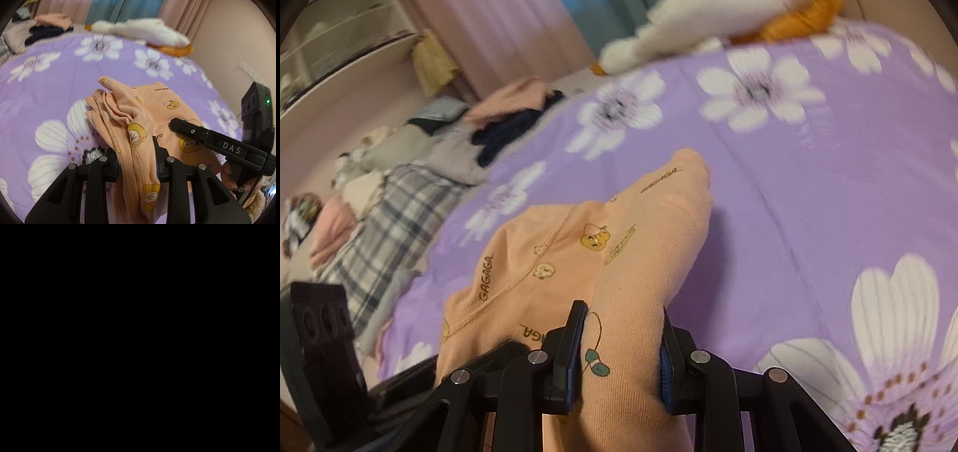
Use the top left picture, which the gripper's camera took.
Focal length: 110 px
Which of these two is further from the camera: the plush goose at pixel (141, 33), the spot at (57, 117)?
the plush goose at pixel (141, 33)
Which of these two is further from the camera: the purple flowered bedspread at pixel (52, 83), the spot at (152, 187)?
the purple flowered bedspread at pixel (52, 83)
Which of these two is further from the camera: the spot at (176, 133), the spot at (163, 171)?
the spot at (176, 133)
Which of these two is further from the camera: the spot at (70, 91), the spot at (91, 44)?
the spot at (91, 44)
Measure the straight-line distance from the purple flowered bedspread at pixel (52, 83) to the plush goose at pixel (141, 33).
roughly 57.5 centimetres
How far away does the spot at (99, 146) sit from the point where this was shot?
roughly 15.4 centimetres
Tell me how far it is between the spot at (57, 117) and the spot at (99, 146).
roughly 10.0 centimetres
